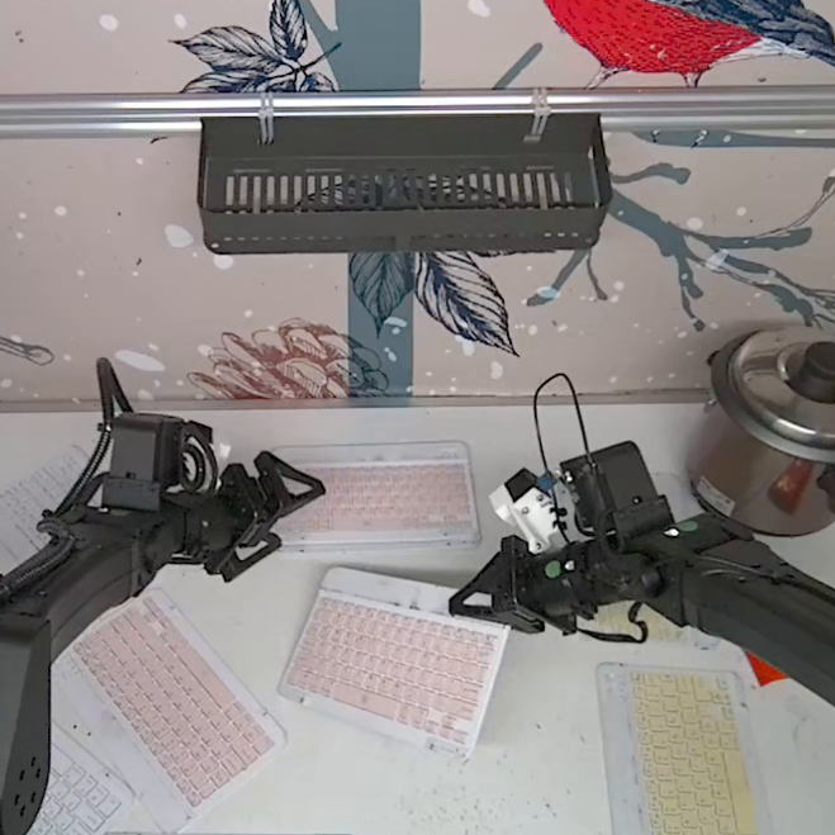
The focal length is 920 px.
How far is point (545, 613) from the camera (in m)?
0.798
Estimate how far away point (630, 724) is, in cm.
93.9
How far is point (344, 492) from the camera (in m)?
1.122
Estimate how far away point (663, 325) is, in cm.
119.8
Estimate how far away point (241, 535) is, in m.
0.852
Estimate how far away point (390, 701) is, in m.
0.878
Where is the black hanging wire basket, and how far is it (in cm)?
(532, 190), 95.2 cm
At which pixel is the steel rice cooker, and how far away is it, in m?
(795, 427), 0.954 m
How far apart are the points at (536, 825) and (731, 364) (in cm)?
53.9
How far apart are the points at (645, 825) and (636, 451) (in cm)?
37.6
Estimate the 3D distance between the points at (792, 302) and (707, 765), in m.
0.601
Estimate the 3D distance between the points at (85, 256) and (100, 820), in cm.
64.5
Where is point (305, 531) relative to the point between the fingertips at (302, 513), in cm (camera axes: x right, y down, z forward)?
-0.2, 2.6, 14.2
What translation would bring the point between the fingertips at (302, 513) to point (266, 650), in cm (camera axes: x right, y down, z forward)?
-4.0, 14.8, 4.5
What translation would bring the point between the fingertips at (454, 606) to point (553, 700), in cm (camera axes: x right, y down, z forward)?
11.5, 11.1, 9.2
